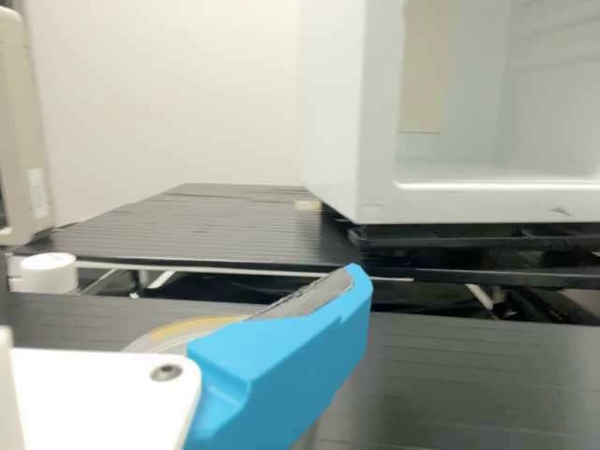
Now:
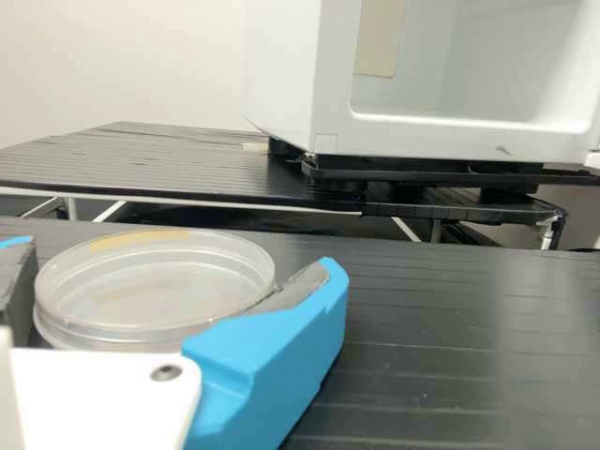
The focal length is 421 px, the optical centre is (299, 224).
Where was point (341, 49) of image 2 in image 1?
[382, 126]
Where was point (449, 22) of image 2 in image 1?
[496, 78]
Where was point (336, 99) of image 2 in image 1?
[379, 172]
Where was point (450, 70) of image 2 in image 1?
[500, 125]
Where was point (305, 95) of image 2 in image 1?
[349, 168]
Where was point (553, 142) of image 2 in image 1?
out of view
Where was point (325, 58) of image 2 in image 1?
[367, 135]
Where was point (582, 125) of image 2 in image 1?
out of view
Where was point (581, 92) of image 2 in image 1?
out of view
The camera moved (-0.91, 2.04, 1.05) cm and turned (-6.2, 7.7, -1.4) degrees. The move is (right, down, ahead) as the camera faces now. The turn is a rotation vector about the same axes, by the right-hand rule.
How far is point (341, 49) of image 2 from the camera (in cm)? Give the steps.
Match in image 1: (382, 126)
Lens distortion: small
Without the rotation = (382, 126) rotated by (6.2, -7.7, 1.4) degrees = (329, 80)
Disparity in y = 80 - 49 = 31 px
Pixels from centre = 80 - 224 = -144 px
Depth = (focal length * move down - pixels from centre * move ahead) / disparity = (421 * 2.04 - (-144) * 1.05) / 31 = (858.84 - (-151.2)) / 31 = 1010.04 / 31 = 32.6 cm
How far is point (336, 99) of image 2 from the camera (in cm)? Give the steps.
Match in image 1: (379, 172)
Lens distortion: small
Without the rotation = (379, 172) rotated by (6.2, -7.7, 1.4) degrees = (324, 127)
Disparity in y = 127 - 99 = 28 px
Pixels from centre = 127 - 224 = -97 px
Depth = (focal length * move down - pixels from centre * move ahead) / disparity = (421 * 2.04 - (-97) * 1.05) / 28 = (858.84 - (-101.85)) / 28 = 960.69 / 28 = 34.3 cm
